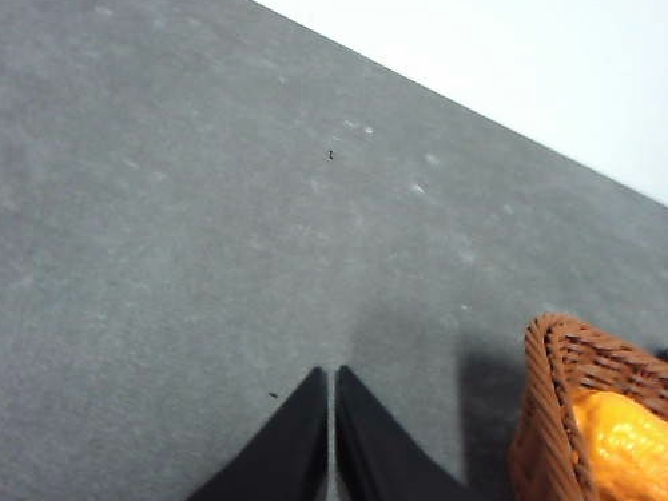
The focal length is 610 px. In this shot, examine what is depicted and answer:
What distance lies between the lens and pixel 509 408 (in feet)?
1.12

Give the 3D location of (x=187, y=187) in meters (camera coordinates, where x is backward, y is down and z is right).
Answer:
(-0.366, -0.038, -0.088)

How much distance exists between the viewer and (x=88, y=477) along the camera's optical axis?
21.3 cm

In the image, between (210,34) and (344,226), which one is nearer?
(344,226)

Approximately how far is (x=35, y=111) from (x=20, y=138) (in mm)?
31

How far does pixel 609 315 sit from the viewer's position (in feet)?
1.59

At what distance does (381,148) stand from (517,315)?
19.6 cm

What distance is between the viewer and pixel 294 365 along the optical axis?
294 mm

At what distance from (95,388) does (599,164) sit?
2.321 feet

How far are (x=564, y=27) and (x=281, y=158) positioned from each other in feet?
1.40

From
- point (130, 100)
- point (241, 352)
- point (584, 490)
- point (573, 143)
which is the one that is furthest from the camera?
point (573, 143)

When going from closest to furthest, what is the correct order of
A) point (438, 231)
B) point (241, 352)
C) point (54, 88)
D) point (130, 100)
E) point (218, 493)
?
1. point (218, 493)
2. point (241, 352)
3. point (54, 88)
4. point (130, 100)
5. point (438, 231)

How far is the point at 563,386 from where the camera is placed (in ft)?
0.83

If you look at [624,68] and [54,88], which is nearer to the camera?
[54,88]

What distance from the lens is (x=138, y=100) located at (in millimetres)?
416

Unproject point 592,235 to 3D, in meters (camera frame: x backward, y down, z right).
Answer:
(-0.597, -0.015, 0.254)

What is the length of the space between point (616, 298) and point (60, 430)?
0.45 m

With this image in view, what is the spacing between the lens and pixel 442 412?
315 millimetres

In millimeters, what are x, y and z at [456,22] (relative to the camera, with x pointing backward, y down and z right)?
(-690, -262, 140)

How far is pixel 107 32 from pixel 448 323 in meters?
0.34

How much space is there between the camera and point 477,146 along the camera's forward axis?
0.66 metres

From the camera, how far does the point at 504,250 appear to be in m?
0.49

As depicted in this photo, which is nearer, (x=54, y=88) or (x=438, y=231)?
(x=54, y=88)
